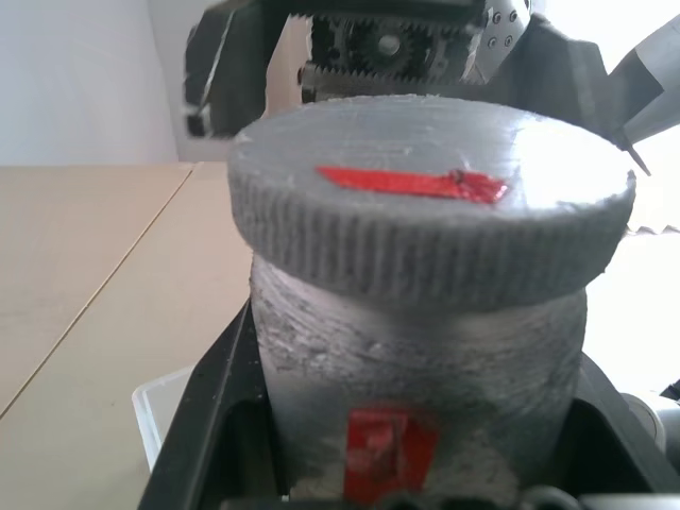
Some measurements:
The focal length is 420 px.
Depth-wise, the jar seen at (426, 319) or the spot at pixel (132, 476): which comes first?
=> jar seen at (426, 319)
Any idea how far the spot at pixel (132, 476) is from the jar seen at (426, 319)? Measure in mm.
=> 224
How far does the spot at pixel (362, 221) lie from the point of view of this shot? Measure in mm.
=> 51
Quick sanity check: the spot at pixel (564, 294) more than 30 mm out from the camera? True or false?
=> true
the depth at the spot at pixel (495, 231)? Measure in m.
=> 0.049
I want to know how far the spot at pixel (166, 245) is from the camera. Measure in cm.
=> 42.7
